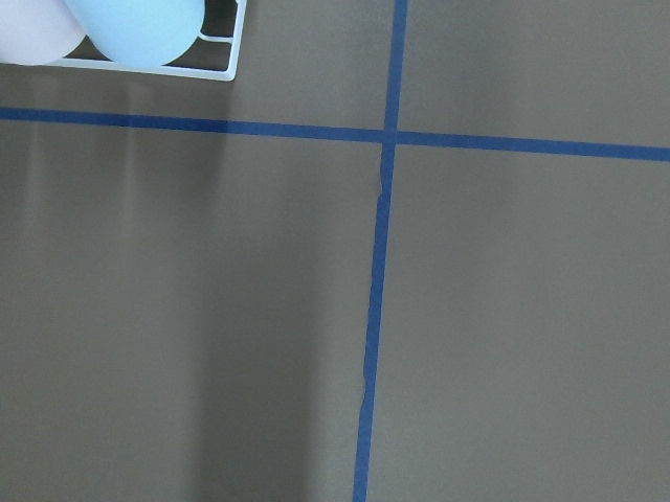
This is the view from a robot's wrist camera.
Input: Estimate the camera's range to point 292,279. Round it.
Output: around 37 cm
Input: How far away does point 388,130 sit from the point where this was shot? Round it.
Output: around 37 cm
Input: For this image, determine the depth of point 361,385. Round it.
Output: around 36 cm
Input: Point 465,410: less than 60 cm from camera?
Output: yes
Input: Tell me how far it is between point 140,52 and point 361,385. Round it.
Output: around 27 cm
